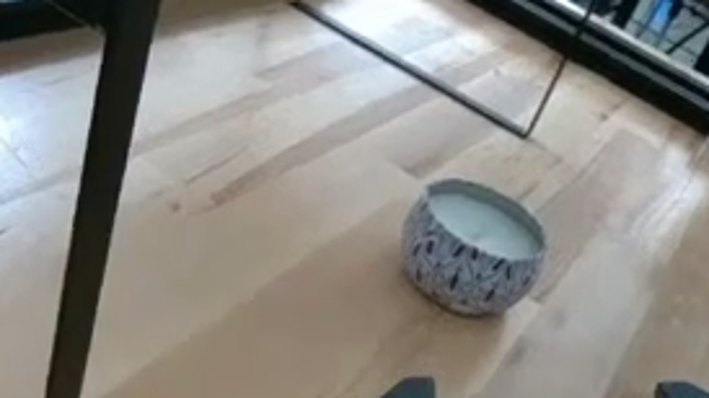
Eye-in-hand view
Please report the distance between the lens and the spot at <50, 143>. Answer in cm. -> roughly 36.5 centimetres
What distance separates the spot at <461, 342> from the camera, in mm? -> roughly 341 millimetres
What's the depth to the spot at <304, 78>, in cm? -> roughly 50.3 centimetres
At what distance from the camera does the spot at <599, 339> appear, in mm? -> roughly 374 millimetres
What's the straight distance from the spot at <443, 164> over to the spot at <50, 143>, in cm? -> roughly 20.4 centimetres
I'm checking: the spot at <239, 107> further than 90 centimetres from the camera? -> nope
